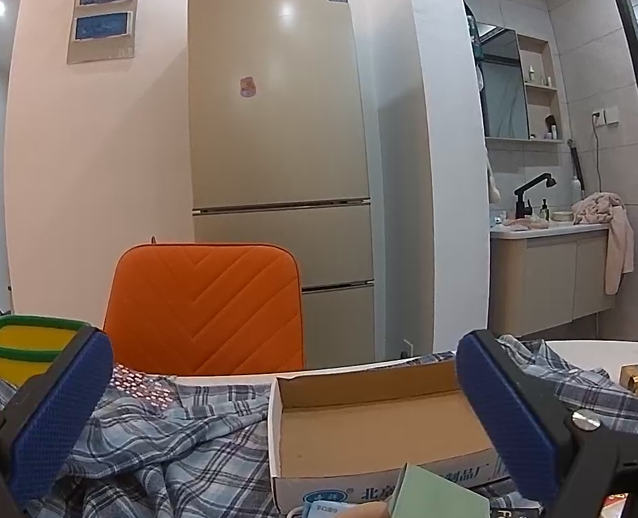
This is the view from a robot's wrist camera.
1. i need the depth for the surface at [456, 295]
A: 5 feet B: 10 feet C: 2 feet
A
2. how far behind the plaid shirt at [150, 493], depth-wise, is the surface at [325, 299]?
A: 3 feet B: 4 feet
A
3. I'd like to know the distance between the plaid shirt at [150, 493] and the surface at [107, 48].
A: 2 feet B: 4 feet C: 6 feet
C
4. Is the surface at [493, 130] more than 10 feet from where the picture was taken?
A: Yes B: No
B
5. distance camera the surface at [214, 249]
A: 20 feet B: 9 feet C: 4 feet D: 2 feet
D
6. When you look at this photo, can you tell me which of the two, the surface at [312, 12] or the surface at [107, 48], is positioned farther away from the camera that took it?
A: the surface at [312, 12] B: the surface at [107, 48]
B
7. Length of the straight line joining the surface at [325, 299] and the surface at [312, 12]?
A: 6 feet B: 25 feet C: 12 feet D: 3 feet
D
